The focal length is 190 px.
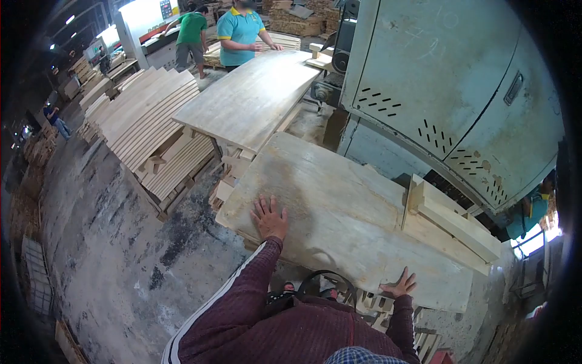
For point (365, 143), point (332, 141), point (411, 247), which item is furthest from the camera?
point (332, 141)

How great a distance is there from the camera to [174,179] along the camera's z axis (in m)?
1.327

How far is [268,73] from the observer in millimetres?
1082

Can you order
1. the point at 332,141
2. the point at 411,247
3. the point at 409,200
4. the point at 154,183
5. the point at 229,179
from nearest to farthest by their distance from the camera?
the point at 411,247 → the point at 409,200 → the point at 229,179 → the point at 154,183 → the point at 332,141

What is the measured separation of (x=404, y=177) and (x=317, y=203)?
0.519 m

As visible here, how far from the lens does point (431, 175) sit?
709mm

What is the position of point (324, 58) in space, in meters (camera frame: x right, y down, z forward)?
(0.299, -0.957, 1.171)

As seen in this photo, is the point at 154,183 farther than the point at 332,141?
No

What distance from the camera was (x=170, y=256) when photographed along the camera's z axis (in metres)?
1.261

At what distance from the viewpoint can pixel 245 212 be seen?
2.079ft

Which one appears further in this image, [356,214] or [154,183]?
[154,183]

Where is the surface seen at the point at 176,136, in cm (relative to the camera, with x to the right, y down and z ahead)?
(-83.7, -36.8, 123.1)

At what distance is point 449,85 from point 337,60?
586mm

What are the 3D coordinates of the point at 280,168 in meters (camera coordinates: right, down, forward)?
(-0.018, -0.060, 0.729)

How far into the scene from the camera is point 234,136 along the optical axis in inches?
30.23

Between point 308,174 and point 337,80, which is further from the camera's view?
point 337,80

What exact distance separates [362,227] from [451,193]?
64.4cm

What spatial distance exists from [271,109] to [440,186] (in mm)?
964

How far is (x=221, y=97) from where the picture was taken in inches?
36.00

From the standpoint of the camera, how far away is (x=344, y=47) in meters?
0.742

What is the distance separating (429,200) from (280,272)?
1.106 m

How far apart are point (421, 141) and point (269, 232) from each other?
682 millimetres

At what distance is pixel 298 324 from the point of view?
20.0cm
